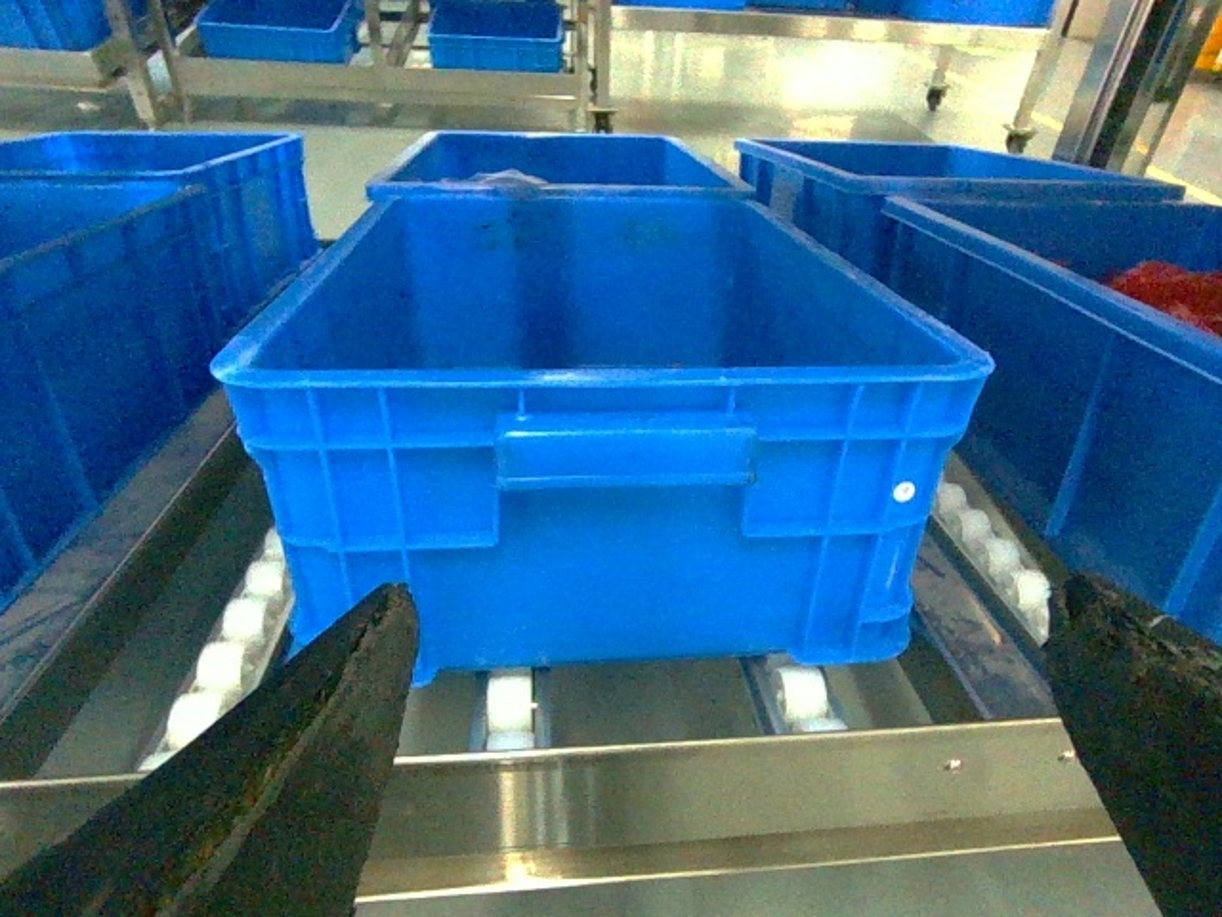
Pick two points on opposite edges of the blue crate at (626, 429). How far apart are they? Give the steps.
Actual size ≈ 30.0 cm
Opposite edges: (247, 448), (968, 412)
Size in the image = √((968 − 247)² + (448 − 412)²) = 722 px
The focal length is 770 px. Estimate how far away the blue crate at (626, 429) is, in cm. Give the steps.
Depth = focal length × actual size / size in the image = 770 × 30.0 / 722 = 32.0 cm
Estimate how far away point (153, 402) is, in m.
0.580
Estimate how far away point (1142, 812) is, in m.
0.083
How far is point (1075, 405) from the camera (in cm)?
48.1
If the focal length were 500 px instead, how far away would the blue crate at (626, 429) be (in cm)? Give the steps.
Depth = focal length × actual size / size in the image = 500 × 30.0 / 722 = 20.8 cm
